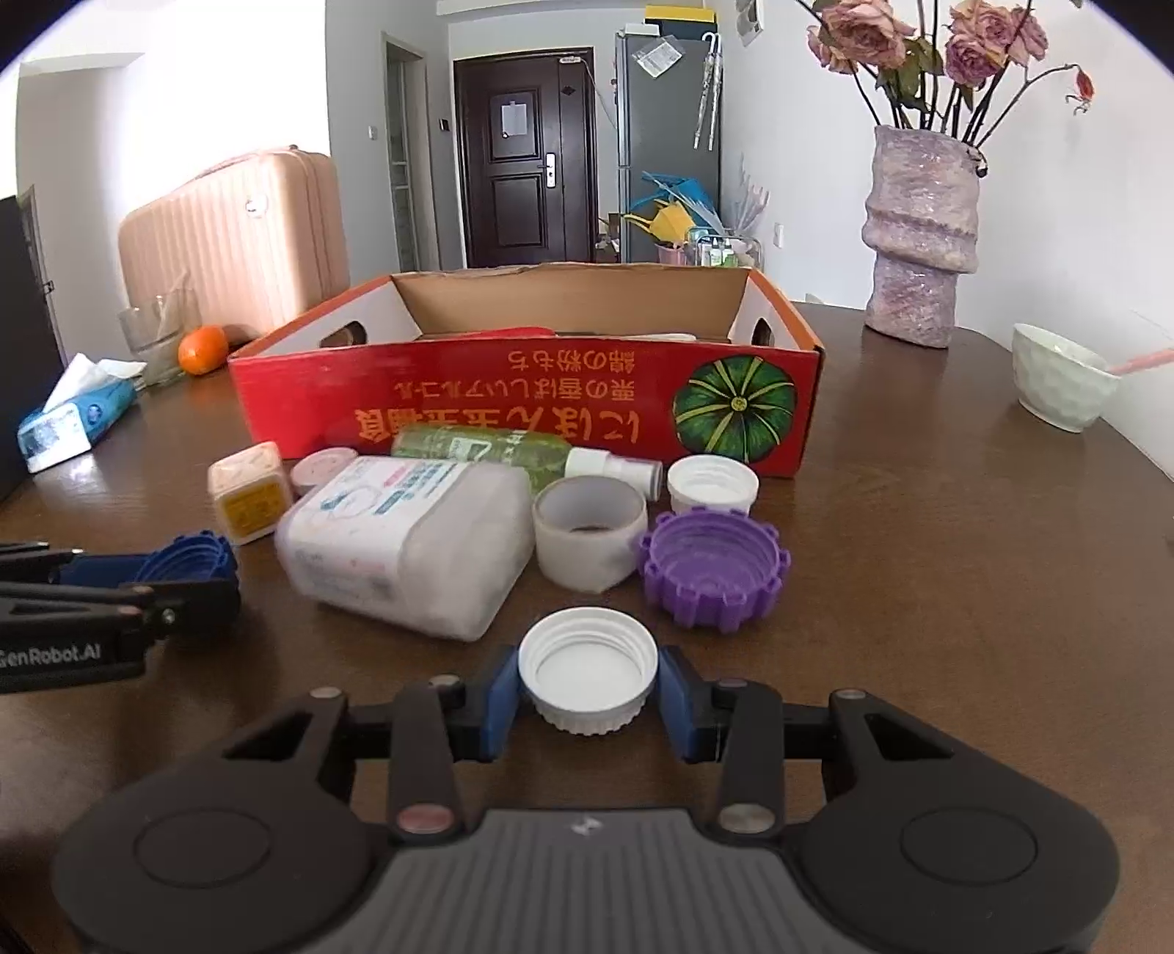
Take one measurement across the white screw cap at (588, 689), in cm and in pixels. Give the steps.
Physical size ≈ 3.5 cm
Edges: (588, 607), (588, 736)
Size in pixels = 736 − 607 = 129 px
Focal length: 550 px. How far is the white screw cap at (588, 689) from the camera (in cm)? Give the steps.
Depth = focal length × physical size / size in pixels = 550 × 3.5 / 129 = 14.9 cm
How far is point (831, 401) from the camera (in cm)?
34.0
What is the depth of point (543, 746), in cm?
14.3
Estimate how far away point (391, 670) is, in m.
0.171
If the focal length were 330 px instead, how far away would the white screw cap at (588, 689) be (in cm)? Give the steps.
Depth = focal length × physical size / size in pixels = 330 × 3.5 / 129 = 9.0 cm
